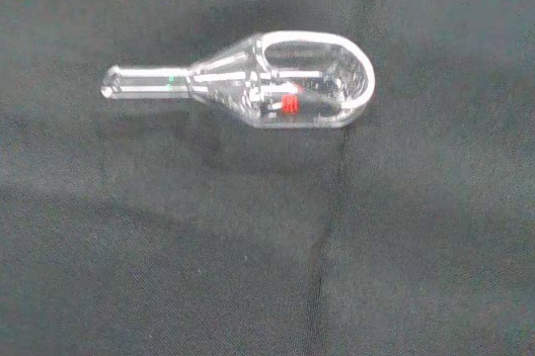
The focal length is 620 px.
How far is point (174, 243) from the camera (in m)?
0.225
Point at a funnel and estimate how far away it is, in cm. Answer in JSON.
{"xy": [284, 78], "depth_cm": 23.8}
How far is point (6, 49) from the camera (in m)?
0.270
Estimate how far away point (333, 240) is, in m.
0.227
